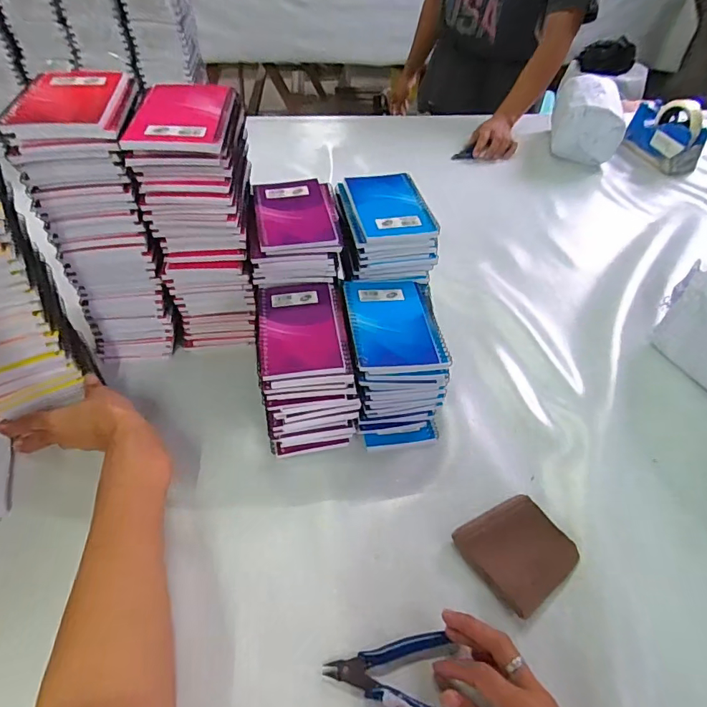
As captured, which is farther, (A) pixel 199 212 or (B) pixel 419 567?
(A) pixel 199 212

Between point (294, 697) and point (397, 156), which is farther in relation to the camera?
point (397, 156)

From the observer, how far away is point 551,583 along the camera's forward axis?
423mm

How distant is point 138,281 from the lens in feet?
1.756

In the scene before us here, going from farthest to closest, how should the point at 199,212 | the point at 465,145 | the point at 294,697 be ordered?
1. the point at 465,145
2. the point at 199,212
3. the point at 294,697

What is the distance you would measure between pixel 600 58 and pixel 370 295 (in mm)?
2474

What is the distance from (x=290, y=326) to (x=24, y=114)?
0.997 feet

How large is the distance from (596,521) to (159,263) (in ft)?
1.756

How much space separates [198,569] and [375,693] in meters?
0.189

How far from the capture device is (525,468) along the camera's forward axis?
0.509m

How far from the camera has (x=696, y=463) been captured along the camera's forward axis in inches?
20.40

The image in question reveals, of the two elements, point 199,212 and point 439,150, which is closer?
point 199,212

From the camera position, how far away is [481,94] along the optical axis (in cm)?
130.5

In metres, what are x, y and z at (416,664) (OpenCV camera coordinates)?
(0.052, 0.258, 0.378)

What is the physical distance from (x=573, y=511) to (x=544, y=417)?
0.374ft

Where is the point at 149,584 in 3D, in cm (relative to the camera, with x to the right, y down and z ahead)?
(-14.5, 16.4, 32.7)

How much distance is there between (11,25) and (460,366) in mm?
978

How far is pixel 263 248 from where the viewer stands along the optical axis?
0.498 metres

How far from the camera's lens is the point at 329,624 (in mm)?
401

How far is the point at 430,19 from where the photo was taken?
140.9 cm

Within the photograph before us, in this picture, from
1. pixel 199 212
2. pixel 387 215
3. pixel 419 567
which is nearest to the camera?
pixel 419 567

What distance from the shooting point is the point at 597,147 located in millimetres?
989

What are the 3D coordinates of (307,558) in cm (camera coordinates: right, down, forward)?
(-4.4, 19.6, 44.0)
